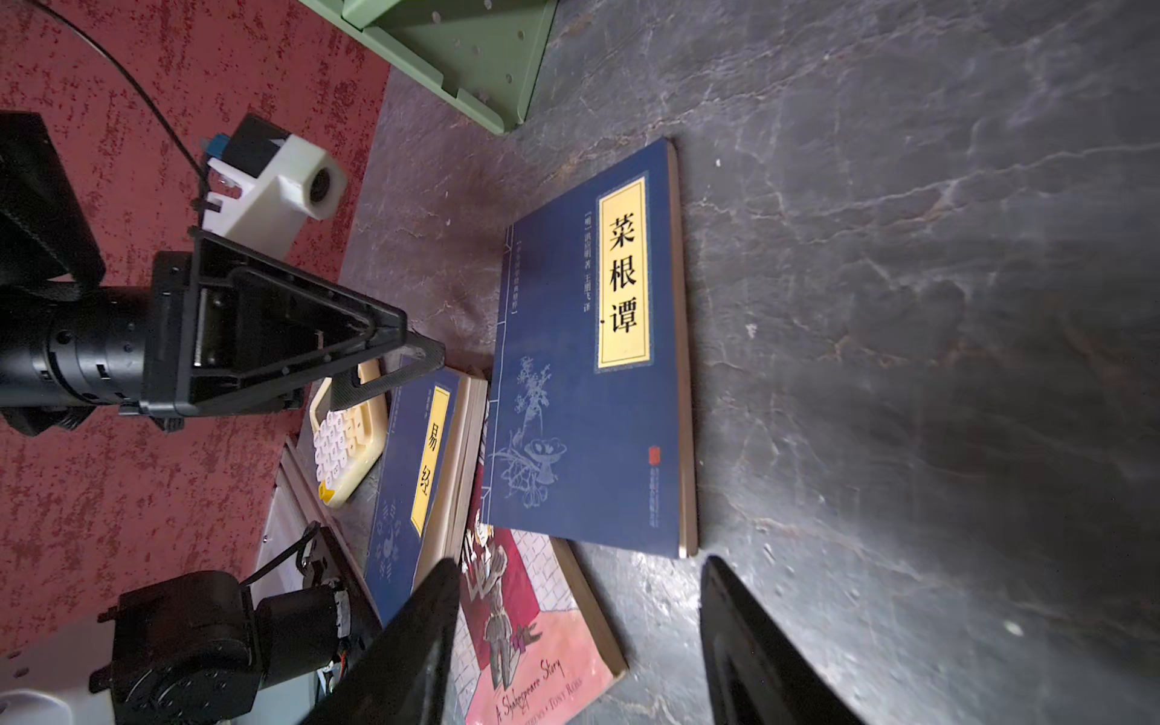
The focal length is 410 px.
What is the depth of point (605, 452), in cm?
19.3
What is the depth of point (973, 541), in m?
0.122
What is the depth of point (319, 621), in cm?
33.6
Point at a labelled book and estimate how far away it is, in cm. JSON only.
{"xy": [441, 403], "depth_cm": 28.1}
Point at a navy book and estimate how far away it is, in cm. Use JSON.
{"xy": [589, 446], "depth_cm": 19.9}
